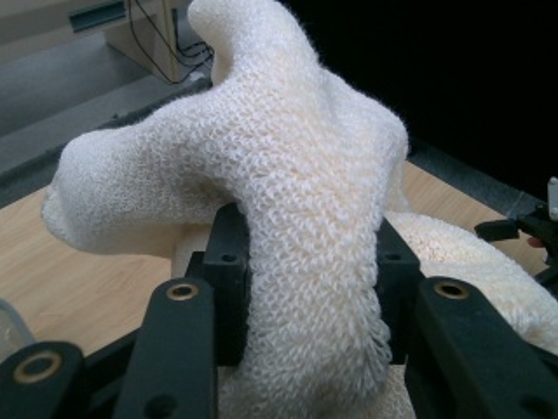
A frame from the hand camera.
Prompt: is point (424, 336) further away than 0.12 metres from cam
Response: no

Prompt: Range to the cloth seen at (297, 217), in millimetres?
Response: 81 millimetres

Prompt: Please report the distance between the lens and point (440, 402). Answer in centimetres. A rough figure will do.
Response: 7 centimetres

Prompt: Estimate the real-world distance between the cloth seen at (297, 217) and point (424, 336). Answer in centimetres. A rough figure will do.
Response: 3 centimetres

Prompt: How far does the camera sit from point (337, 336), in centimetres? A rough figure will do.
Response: 8 centimetres

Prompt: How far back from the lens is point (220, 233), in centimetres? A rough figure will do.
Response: 9 centimetres

